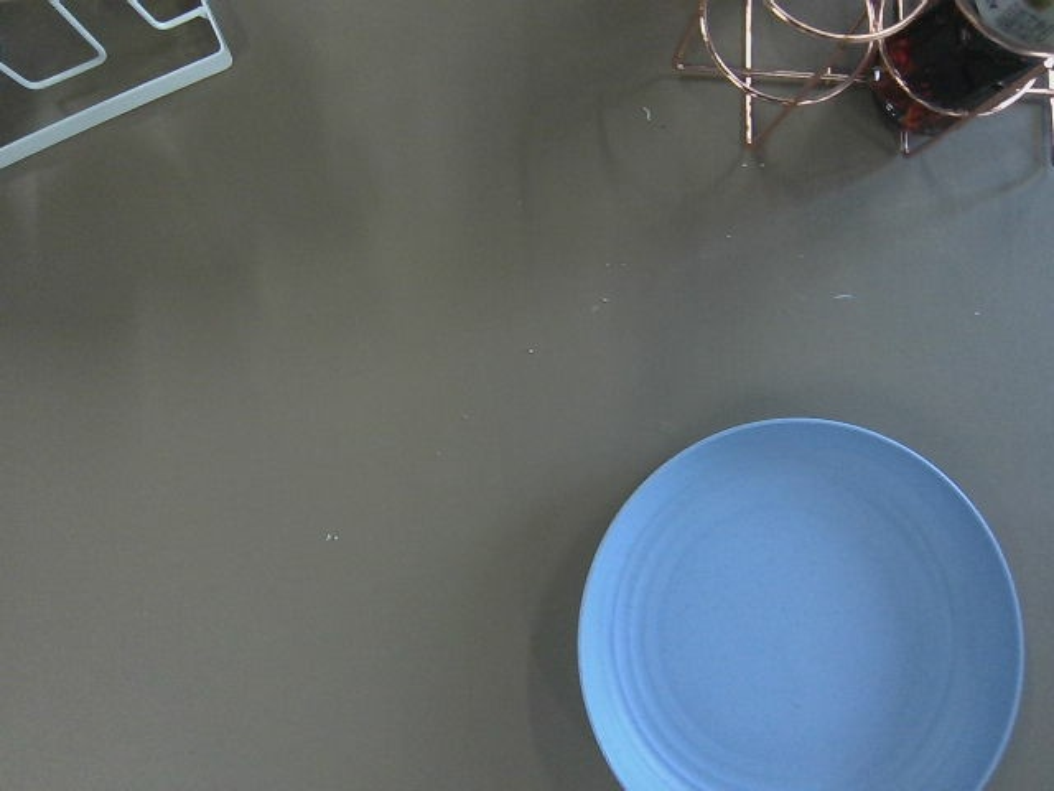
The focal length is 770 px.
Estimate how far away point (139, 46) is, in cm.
41.5
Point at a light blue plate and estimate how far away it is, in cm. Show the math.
Position in the image: (804, 610)
Endpoints: (582, 604), (1018, 604)
Apparent span = 1018 - 582 = 436 px
Real span ≈ 22.1 cm
Distance from the camera = focal length * real span / apparent span = 770 * 22.1 / 436 = 39.0 cm
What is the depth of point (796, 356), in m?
0.407
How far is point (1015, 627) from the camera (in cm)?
38.4
